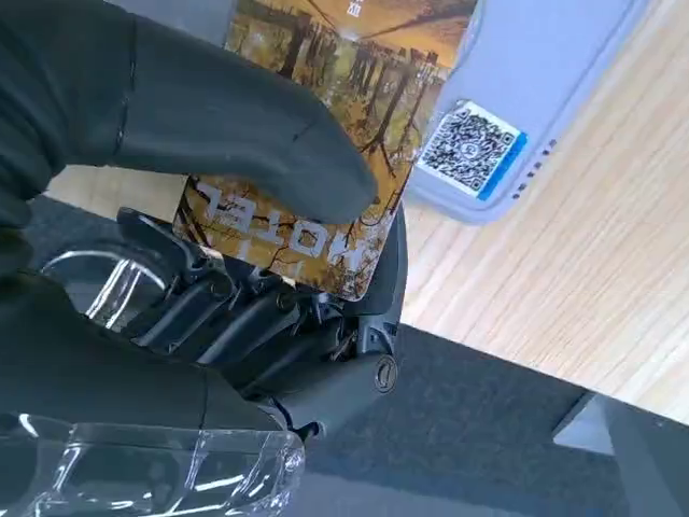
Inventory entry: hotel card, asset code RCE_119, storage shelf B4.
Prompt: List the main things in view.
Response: Black robotic hand, hotel card, pale grey device with QR sticker, wooden table, grey floor

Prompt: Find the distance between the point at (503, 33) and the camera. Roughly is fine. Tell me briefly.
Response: The scene depth at the point at (503, 33) is 13 centimetres.

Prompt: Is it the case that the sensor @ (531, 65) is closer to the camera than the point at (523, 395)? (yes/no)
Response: yes

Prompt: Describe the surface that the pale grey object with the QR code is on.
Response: It is on a light wood-grain tabletop.

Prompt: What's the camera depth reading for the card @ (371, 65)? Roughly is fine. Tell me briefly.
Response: The card @ (371, 65) is at a depth of 12 centimetres.

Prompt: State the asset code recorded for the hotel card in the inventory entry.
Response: The asset code recorded for the hotel card is RCE_119.

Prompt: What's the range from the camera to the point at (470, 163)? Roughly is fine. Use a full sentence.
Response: Along the camera's viewing axis, the point at (470, 163) is 14 centimetres out.

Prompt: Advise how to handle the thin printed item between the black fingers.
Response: Hold it lightly but firmly by its flat faces so it does not bend or slip.

